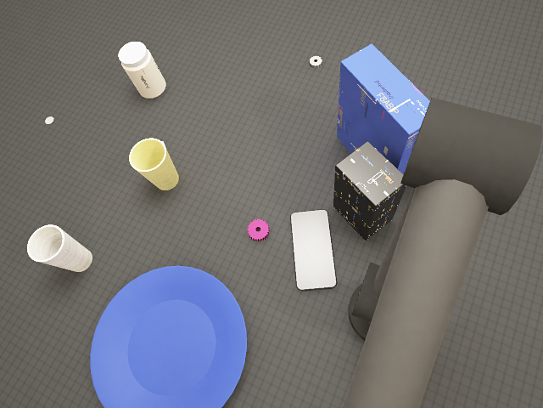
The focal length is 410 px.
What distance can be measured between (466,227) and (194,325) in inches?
20.23

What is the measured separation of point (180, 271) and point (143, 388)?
0.199 meters

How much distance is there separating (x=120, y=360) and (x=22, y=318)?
0.716 ft

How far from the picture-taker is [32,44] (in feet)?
3.411

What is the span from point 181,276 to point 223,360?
163 mm

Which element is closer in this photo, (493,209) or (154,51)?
(493,209)

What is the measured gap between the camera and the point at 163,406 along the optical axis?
0.658m

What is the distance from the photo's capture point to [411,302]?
337 millimetres

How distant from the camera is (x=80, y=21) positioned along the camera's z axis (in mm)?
1052

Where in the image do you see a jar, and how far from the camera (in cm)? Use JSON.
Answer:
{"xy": [142, 70], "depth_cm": 83.9}

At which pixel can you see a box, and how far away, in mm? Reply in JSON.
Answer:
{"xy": [378, 106], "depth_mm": 601}

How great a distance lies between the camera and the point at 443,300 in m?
0.334

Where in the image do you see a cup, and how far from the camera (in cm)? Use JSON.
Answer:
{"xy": [50, 245], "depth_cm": 73.4}

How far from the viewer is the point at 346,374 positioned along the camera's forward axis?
653 millimetres

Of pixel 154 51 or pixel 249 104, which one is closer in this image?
pixel 249 104

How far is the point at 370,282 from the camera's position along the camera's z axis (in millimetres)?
544

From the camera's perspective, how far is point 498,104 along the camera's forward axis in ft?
2.665

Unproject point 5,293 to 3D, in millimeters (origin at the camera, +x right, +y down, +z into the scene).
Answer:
(-508, 171, 778)

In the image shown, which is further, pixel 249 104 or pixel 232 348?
pixel 249 104

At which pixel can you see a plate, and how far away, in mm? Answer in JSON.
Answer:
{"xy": [169, 342], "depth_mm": 701}

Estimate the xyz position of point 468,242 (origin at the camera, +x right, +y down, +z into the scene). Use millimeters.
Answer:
(161, 32, 333)
